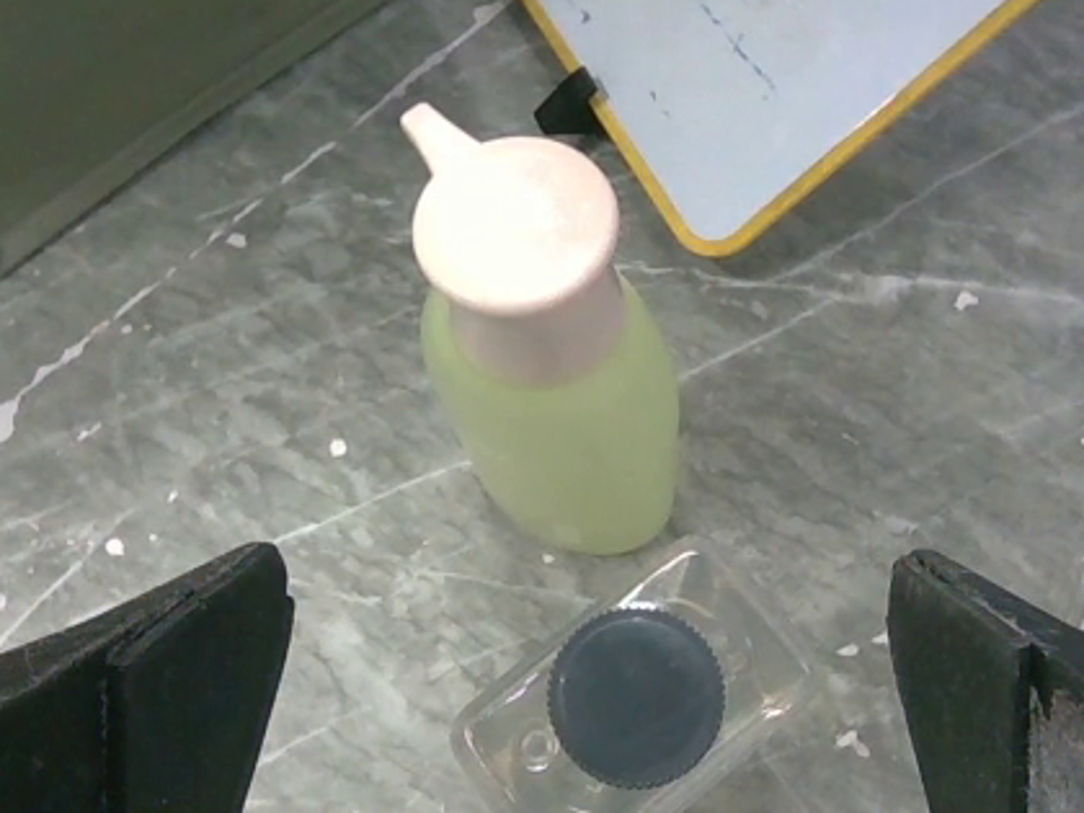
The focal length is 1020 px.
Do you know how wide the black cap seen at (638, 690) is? My estimate is 35 millimetres.
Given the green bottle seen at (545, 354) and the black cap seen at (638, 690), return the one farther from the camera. Looks like the green bottle.
